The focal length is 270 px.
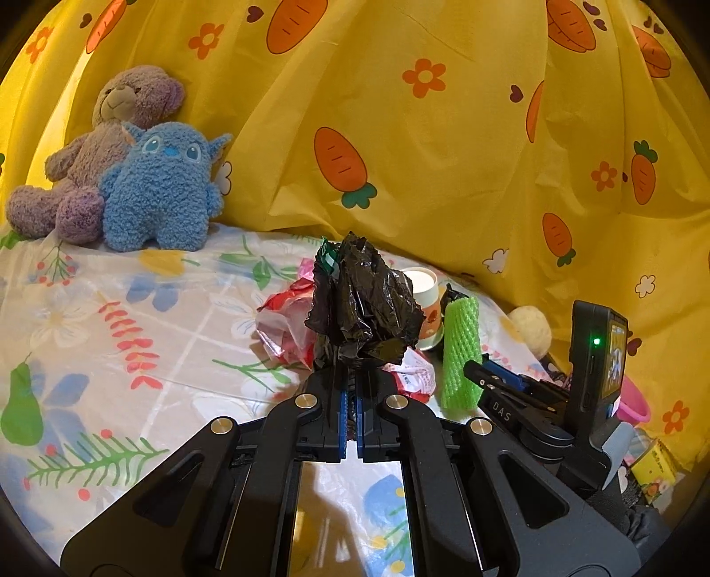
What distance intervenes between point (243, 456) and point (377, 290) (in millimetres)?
69

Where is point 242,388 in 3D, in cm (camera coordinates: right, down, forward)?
(-9.1, 8.8, 20.2)

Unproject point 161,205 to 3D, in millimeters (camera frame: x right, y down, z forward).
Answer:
(-249, -102, 280)

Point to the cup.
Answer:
[426,306]

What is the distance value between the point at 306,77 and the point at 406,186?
25.5cm

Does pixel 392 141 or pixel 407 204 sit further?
pixel 407 204

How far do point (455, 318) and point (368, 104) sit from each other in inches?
15.06

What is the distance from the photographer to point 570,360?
4.76 inches

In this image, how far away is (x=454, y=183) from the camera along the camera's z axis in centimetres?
41.7

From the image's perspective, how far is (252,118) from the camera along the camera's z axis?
0.321 meters

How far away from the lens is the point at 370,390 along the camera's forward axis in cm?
8.8

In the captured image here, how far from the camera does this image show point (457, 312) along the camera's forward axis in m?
0.256

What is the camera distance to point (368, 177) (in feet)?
1.552

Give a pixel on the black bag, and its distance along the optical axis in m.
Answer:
(362, 306), 0.088 m

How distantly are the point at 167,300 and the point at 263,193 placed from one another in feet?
0.692

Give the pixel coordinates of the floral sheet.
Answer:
(89, 320)

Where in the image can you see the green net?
(462,351)

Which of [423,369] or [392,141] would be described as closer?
[423,369]

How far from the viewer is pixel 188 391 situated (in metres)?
0.176

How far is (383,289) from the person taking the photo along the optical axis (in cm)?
9.0

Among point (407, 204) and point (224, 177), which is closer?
point (224, 177)
